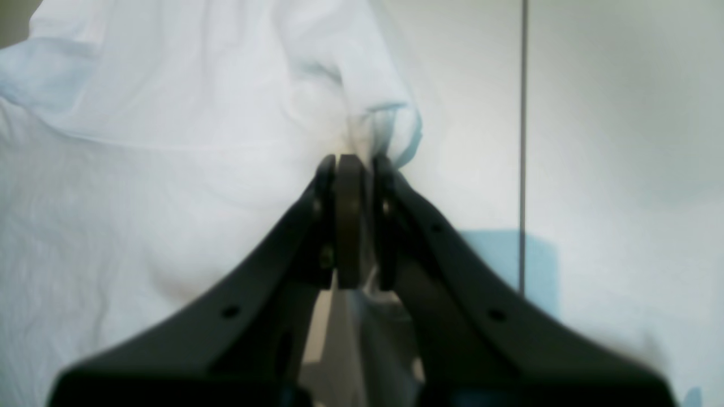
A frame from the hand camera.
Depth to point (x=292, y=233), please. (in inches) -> 3.2
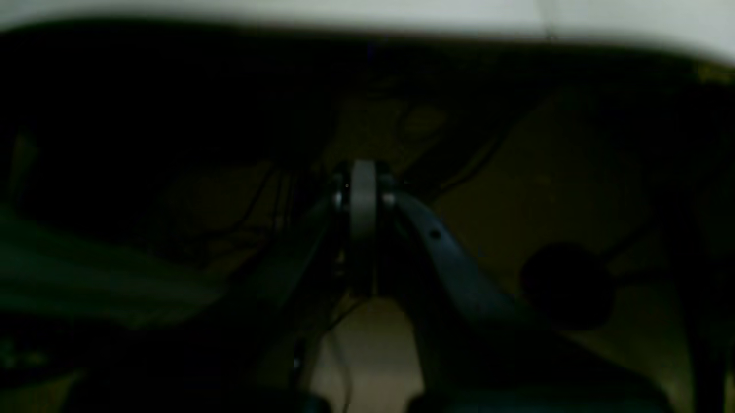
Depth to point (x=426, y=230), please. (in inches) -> 3.0
